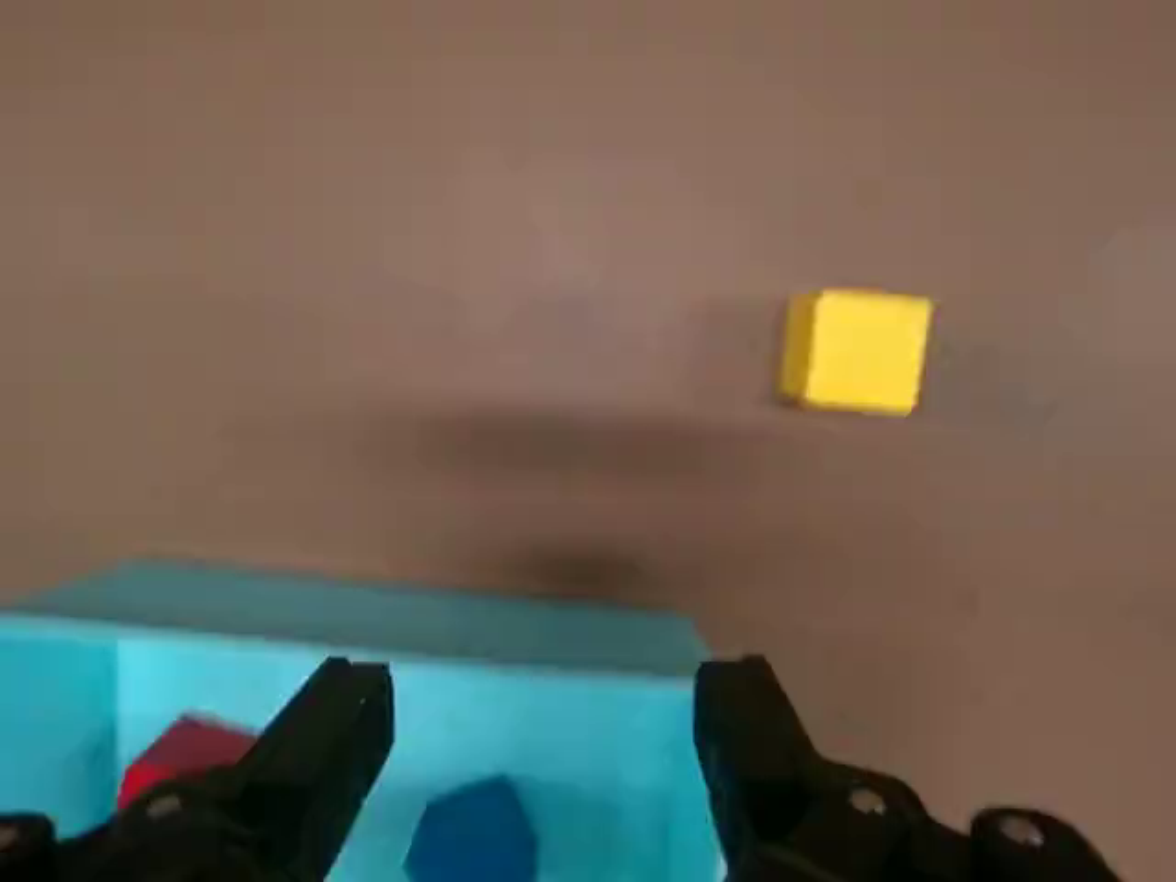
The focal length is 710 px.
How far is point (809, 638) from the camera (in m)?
0.378
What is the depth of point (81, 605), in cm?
26.9
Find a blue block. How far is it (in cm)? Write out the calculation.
Position in the image: (474, 835)
Endpoints: (418, 828), (531, 828)
Size in pixels = 531 − 418 = 113 px
True size ≈ 5.7 cm
Distance = focal length × true size ÷ size in pixels = 710 × 5.7 ÷ 113 = 35.8 cm
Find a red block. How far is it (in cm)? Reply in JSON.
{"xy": [193, 745], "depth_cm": 34.5}
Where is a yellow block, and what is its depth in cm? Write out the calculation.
Position in the image: (855, 344)
Endpoints: (785, 342), (922, 357)
Size in pixels = √((922 − 785)² + (357 − 342)²) = 138 px
True size ≈ 6.2 cm
Distance = focal length × true size ÷ size in pixels = 710 × 6.2 ÷ 138 = 31.9 cm
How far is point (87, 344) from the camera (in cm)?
34.8
